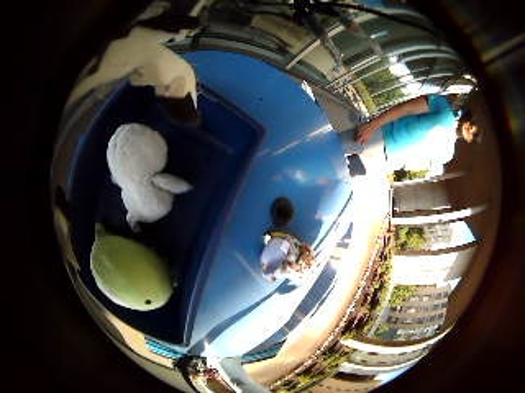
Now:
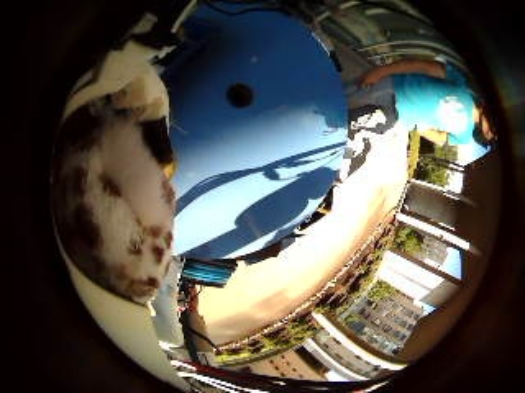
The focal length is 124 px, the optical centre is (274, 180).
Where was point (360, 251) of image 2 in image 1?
[368, 268]
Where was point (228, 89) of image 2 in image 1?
[271, 206]
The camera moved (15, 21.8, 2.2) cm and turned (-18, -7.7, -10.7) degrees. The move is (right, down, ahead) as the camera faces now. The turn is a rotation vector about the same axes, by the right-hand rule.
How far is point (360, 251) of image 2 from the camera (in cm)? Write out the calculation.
Match in image 1: (368, 268)
Lens distortion: too large to triangulate
Estimated depth ≈ 362.7 cm
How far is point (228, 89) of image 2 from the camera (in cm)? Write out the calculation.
Match in image 1: (271, 206)
Lens distortion: too large to triangulate
Estimated depth ≈ 27.1 cm
